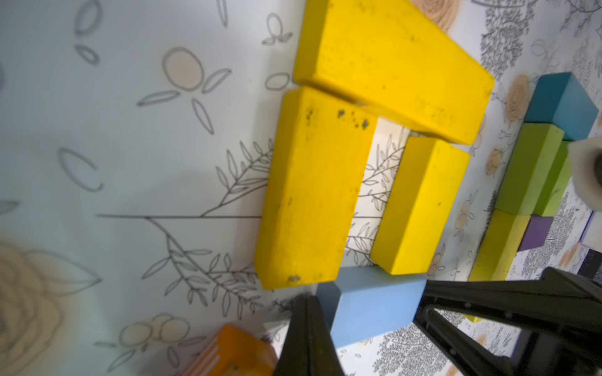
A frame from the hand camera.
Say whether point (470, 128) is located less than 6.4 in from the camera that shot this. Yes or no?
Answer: Yes.
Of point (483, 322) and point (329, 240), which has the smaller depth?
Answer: Point (329, 240).
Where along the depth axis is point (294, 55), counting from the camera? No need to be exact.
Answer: About 3 in.
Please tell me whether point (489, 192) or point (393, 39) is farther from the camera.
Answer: Point (489, 192).
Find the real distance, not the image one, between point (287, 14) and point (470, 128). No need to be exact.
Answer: About 4 in.
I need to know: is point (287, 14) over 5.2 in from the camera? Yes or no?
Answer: No.
